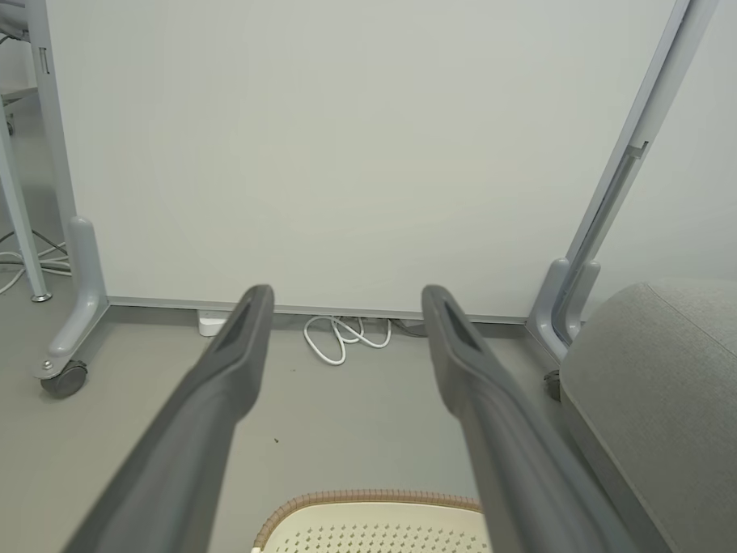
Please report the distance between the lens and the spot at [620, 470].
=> 55 cm from the camera.
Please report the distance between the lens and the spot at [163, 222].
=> 70 cm from the camera.
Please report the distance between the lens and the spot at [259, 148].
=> 66 cm from the camera.
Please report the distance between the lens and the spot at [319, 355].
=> 83 cm from the camera.
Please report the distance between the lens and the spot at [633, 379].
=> 55 cm from the camera.
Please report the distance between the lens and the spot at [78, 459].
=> 56 cm from the camera.
